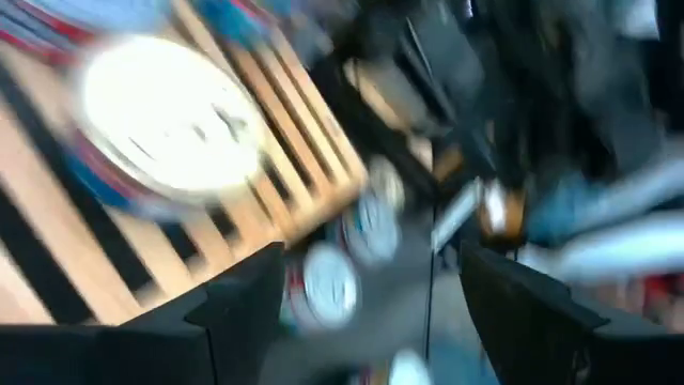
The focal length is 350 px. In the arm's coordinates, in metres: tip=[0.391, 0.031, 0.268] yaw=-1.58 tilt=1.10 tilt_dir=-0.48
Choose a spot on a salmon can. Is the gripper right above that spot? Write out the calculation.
Salmon can: pixel (165, 140)
Going straight down, the gripper lands at: (226, 317)
Offset right in the picture ≈ -0.060 m
Offset up in the picture ≈ 0.054 m
Picture right, in the arm's axes = (cos(yaw), sin(yaw)) = (cos(-1.58), sin(-1.58)) = (-0.009, -1.000)
Picture up, in the arm's axes = (-sin(yaw), cos(yaw)) = (1.000, -0.009)
Move = offset right · picture right + offset up · picture up = -0.060 · (-0.009, -1.000) + 0.054 · (1.000, -0.009) = (0.055, 0.060) m
New position = tip + move = (0.391, 0.031) + (0.055, 0.060) = (0.446, 0.091) m
Distance to move = √(0.055² + 0.060²) = 0.081 m
Lined up (within 0.02 m)? 0.081 ≥ 0.02, so no
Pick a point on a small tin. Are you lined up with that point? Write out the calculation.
Small tin: pixel (364, 230)
Going straight down, the gripper lands at: (226, 317)
Offset right in the picture ≈ 0.206 m
Offset up in the picture ≈ 0.160 m
Picture right, in the arm's axes = (cos(yaw), sin(yaw)) = (cos(-1.58), sin(-1.58)) = (-0.009, -1.000)
Picture up, in the arm's axes = (-sin(yaw), cos(yaw)) = (1.000, -0.009)
Move = offset right · picture right + offset up · picture up = 0.206 · (-0.009, -1.000) + 0.160 · (1.000, -0.009) = (0.158, -0.207) m
New position = tip + move = (0.391, 0.031) + (0.158, -0.207) = (0.549, -0.176) m
Distance to move = √(0.158² + (-0.207)²) = 0.260 m
Lined up (within 0.02 m)? 0.260 ≥ 0.02, so no
